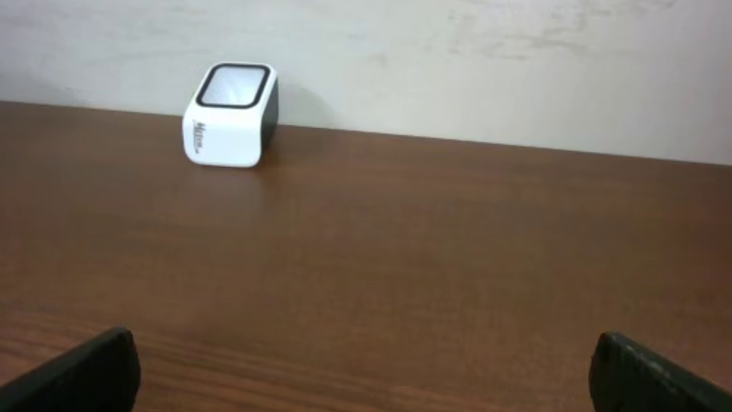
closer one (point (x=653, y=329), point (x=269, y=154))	point (x=653, y=329)
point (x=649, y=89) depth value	559 mm
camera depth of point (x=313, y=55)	597 mm
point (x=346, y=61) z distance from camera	594 mm
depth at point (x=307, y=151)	580 mm
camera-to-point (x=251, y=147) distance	522 mm
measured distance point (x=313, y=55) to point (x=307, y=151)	129 mm
